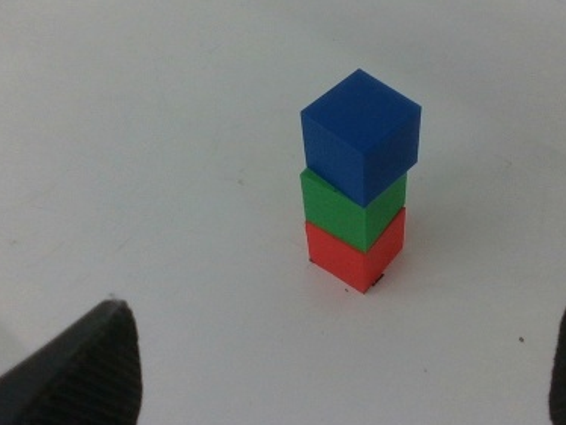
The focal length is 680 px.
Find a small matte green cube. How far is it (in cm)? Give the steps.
Pixel: (354, 223)
Edges: (304, 208), (394, 213)
Apparent size = √((394 − 304)² + (213 − 208)²) = 90 px
Actual size ≈ 6.0 cm
Depth = focal length × actual size ÷ apparent size = 680 × 6.0 ÷ 90 = 45.3 cm
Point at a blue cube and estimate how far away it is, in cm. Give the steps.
Pixel: (360, 120)
Edges: (327, 93), (399, 177)
Apparent size = √((399 − 327)² + (177 − 93)²) = 111 px
Actual size ≈ 6.7 cm
Depth = focal length × actual size ÷ apparent size = 680 × 6.7 ÷ 111 = 41.0 cm
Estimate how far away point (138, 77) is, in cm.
63.3
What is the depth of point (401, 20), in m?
0.657
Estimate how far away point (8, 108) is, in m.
0.626
